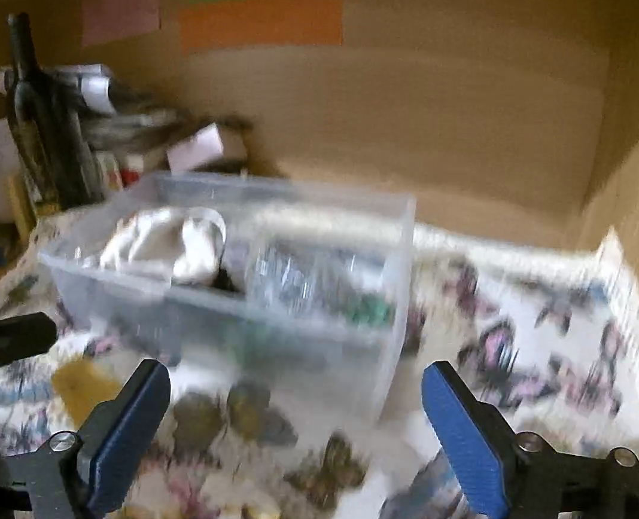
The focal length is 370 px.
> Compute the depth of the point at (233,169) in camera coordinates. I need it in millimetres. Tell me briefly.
The point at (233,169) is at a depth of 420 mm.
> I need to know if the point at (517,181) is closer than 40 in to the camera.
Yes.
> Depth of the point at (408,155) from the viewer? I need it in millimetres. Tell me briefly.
Seen from the camera, the point at (408,155) lies at a depth of 405 mm.
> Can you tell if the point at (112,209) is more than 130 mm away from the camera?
Yes.
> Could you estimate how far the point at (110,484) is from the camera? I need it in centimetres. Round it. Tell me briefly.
In camera coordinates, the point at (110,484) has a depth of 6 cm.
